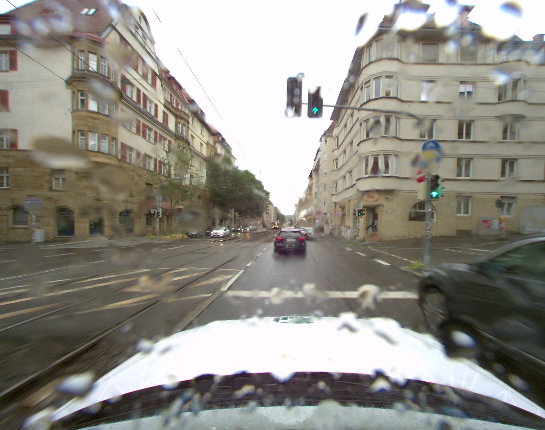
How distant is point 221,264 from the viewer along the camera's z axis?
9.32 m

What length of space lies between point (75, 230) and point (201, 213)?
943 inches

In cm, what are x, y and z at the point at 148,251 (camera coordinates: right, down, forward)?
(-713, 211, 1462)

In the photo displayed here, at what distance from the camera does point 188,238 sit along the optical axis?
93.0 ft

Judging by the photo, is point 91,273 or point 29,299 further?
point 91,273

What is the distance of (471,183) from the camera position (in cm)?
1932

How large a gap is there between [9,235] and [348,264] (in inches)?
1125

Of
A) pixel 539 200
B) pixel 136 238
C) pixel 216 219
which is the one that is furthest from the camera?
pixel 216 219

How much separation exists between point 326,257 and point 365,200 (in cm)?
1115

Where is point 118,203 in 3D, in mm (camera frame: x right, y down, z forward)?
(-14437, -988, 24133)

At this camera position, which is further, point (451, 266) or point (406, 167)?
point (406, 167)

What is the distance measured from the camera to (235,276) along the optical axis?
7289mm

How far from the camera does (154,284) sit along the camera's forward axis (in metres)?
6.04

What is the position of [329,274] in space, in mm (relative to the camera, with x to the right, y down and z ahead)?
(1856, 1865, 7493)

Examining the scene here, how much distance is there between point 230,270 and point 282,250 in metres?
4.90

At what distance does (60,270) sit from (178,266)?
3.40m

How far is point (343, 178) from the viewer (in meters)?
30.5

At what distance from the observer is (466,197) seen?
768 inches

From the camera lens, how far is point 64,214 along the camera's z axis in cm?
2255

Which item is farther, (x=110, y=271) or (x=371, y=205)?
(x=371, y=205)

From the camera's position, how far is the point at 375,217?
80.4 ft

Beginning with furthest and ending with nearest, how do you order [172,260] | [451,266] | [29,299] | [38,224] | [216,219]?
1. [216,219]
2. [38,224]
3. [172,260]
4. [29,299]
5. [451,266]

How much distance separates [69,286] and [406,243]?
17.9 meters
